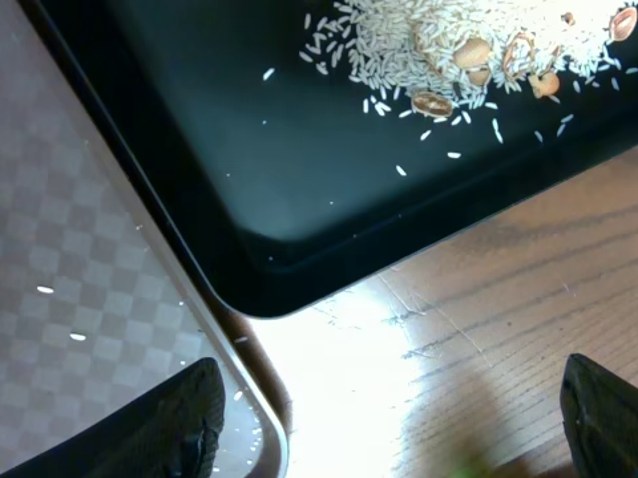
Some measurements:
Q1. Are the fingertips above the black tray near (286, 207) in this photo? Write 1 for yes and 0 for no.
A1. 0.

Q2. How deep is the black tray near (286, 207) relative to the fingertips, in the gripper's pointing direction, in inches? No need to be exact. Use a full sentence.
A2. In the gripper's forward direction, the gap from the tips to the black tray near (286, 207) measures 5 inches.

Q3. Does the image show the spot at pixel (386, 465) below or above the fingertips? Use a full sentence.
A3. The spot at pixel (386, 465) appears below the fingertips in the image.

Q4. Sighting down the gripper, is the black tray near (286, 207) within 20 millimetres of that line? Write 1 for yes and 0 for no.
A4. 0

